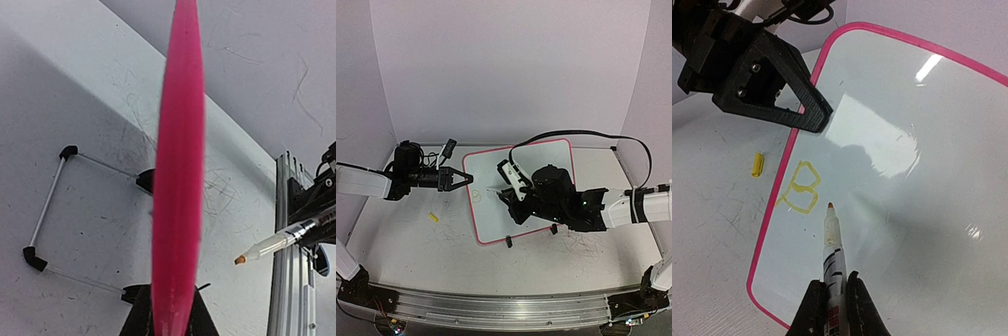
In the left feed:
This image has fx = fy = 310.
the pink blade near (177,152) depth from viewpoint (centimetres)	5.2
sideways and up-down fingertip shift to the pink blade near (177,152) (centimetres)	right 0.1, then up 6.2
